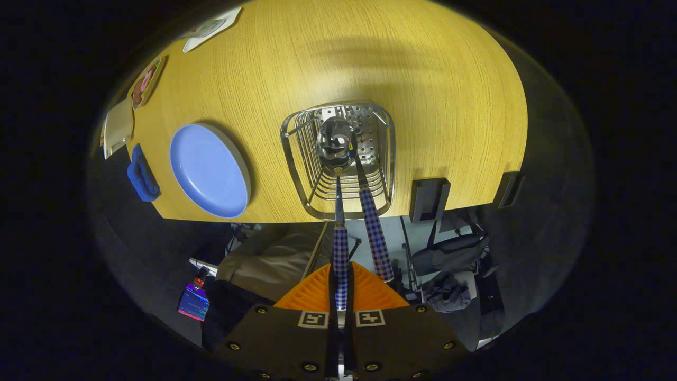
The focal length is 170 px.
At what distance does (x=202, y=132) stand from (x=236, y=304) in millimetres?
382

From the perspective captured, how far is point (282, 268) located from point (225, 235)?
141.4 cm

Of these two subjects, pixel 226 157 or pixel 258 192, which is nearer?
pixel 226 157

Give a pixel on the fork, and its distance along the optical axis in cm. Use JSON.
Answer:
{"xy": [375, 233], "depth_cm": 12.6}

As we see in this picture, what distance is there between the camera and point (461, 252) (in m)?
0.654

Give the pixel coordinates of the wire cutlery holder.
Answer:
[389, 159]

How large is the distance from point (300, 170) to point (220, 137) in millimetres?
134

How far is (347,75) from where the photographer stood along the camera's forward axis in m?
0.154

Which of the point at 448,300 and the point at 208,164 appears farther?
the point at 448,300

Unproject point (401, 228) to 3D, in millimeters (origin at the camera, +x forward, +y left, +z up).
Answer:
(1207, -431, -260)

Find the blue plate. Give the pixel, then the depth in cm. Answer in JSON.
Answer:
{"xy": [209, 169], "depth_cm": 25.1}

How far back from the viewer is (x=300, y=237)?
470 millimetres

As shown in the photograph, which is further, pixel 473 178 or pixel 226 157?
pixel 226 157

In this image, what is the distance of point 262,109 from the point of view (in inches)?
7.46

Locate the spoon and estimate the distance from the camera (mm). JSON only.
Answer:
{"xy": [340, 248], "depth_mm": 130}

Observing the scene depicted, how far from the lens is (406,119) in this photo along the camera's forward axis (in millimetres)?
179

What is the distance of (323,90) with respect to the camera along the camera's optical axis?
0.169 meters

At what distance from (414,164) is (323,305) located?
21.1cm

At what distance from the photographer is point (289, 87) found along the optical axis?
0.168 metres

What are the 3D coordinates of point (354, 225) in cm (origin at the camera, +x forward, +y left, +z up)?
(123.4, -8.3, -23.3)

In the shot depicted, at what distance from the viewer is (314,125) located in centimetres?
18.5
